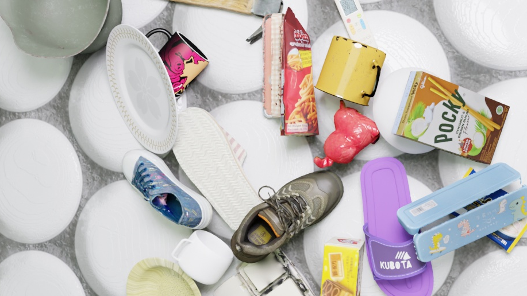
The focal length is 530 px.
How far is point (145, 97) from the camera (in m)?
0.979
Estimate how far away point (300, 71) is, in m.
0.889
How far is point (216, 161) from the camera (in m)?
0.983
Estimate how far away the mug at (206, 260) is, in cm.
99.5
